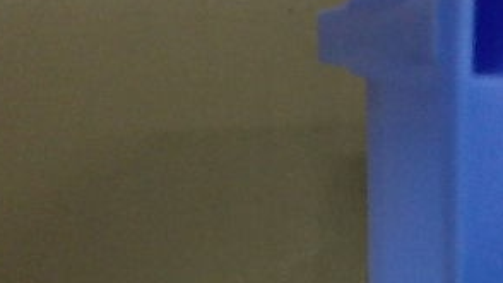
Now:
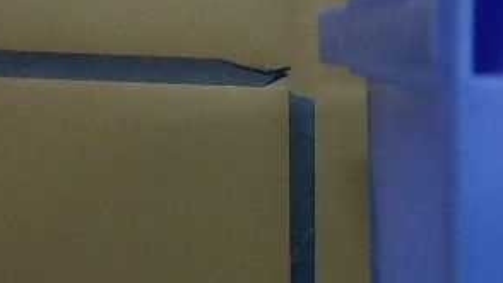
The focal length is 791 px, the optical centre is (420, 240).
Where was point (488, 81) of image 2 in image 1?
moved
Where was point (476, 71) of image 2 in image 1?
moved
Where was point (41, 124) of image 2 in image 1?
out of view
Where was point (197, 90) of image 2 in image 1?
out of view
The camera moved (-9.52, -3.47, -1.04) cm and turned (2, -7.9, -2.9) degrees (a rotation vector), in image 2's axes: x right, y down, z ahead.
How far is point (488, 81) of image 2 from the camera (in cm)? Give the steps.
Same point in image 1: it moved, so can't triangulate
Depth by eye ≈ 9.7 cm
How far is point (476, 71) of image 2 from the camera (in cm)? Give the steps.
Same point in image 1: it moved, so can't triangulate
Depth by eye ≈ 9.9 cm
